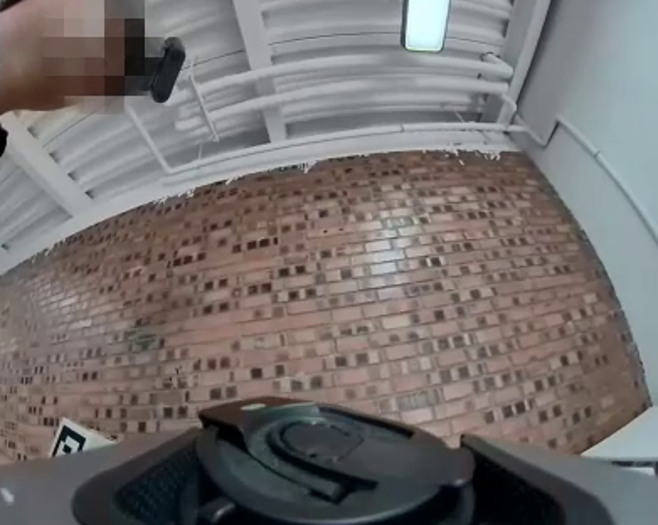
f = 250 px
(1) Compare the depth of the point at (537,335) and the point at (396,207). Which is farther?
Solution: the point at (396,207)
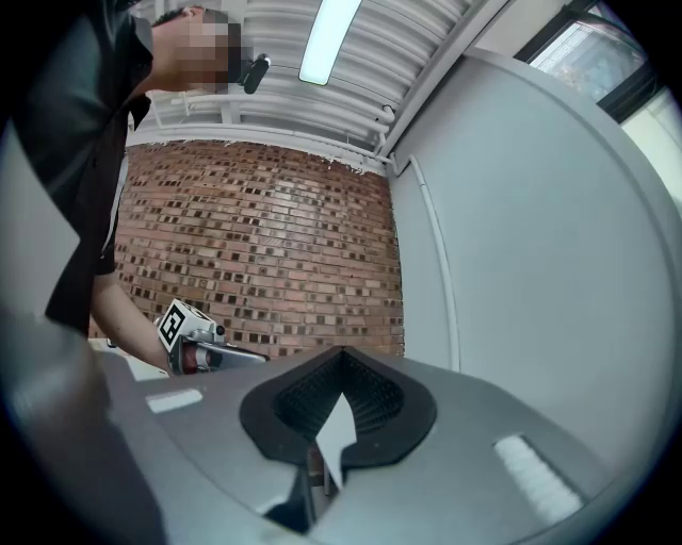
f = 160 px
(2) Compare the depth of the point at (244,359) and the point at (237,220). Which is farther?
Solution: the point at (237,220)
